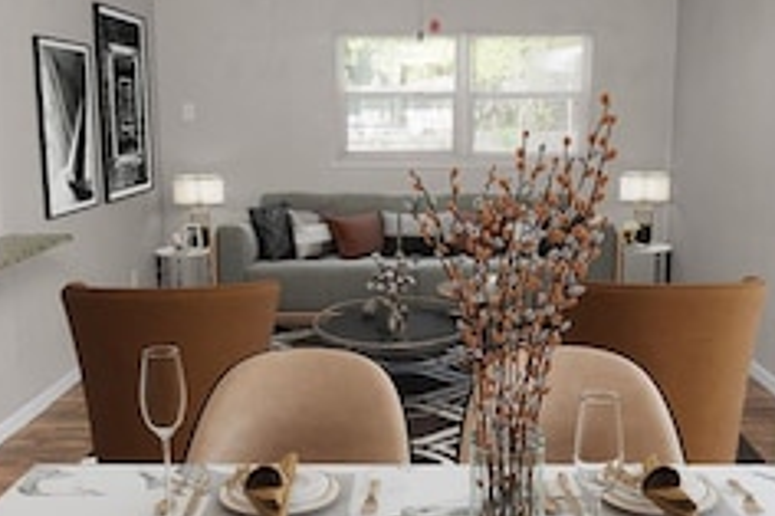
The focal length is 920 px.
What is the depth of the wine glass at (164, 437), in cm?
154.4
